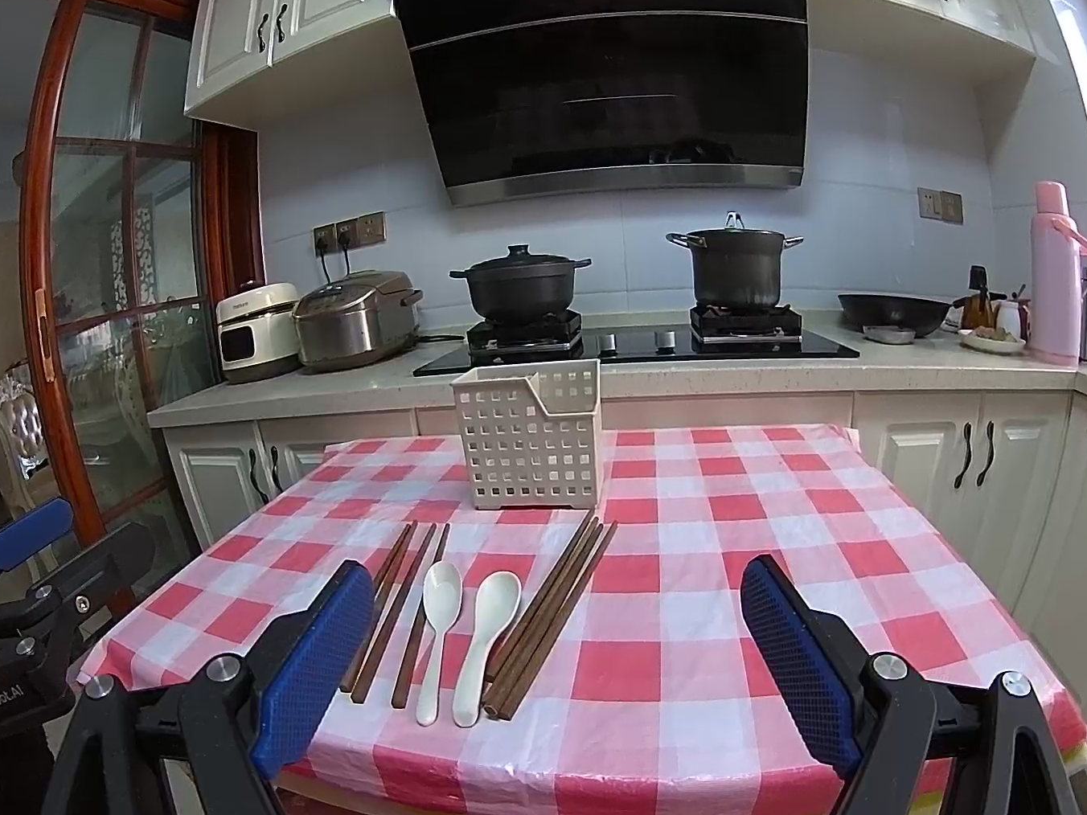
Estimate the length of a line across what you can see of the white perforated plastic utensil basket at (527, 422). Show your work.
Actual size ≈ 14.7 cm
Edge pixels: (461, 437), (600, 434)
Size in pixels = √((600 − 461)² + (437 − 434)²) = 139 px
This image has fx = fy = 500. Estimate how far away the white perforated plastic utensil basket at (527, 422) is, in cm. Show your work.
Depth = focal length × actual size ÷ size in pixels = 500 × 14.7 ÷ 139 = 52.9 cm
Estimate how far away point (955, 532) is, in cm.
76.0
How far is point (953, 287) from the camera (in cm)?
109.3
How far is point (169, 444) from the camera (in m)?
0.97
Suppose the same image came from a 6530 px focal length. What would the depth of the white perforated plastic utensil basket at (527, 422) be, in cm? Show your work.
Depth = focal length × actual size ÷ size in pixels = 6530 × 14.7 ÷ 139 = 690.6 cm
